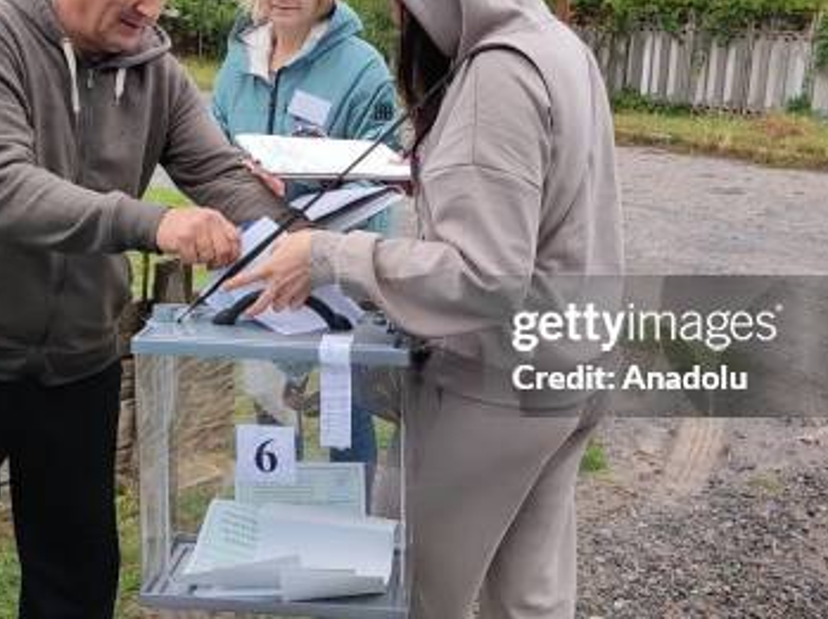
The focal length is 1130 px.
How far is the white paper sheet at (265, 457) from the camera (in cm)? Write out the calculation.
Endpoints: (235, 453), (295, 453)
Actual size ≈ 9.9 cm
Size in the image = 295 - 235 = 60 px
Depth = focal length * actual size / size in the image = 1130 * 9.9 / 60 = 186.4 cm
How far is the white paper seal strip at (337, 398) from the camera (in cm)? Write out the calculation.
Endpoints: (335, 334), (334, 448)
Actual size ≈ 17.7 cm
Size in the image = sqrt((335 - 334)^2 + (448 - 334)^2) = 114 px
Depth = focal length * actual size / size in the image = 1130 * 17.7 / 114 = 175.4 cm
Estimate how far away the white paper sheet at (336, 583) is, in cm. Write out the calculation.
Endpoints: (281, 585), (390, 585)
Actual size ≈ 17.1 cm
Size in the image = 390 - 281 = 109 px
Depth = focal length * actual size / size in the image = 1130 * 17.1 / 109 = 177.3 cm
